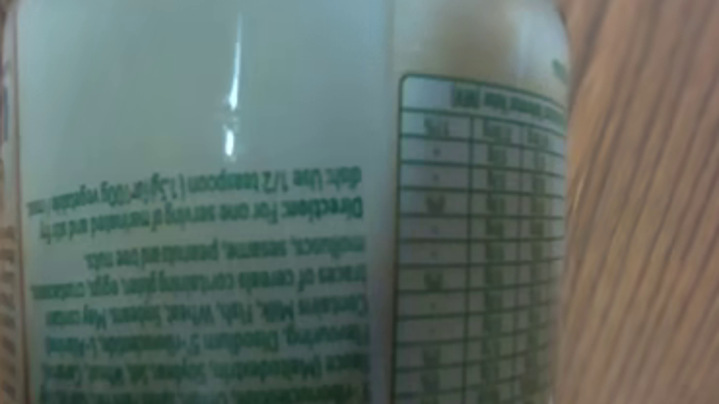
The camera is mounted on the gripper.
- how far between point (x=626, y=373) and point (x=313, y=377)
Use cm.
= 25.2
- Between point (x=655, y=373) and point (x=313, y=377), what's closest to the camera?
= point (x=313, y=377)
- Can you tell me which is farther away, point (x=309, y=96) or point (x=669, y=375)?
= point (x=669, y=375)
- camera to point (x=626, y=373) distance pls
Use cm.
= 26.8
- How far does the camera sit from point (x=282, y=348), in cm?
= 5.0
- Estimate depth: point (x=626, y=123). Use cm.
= 17.7
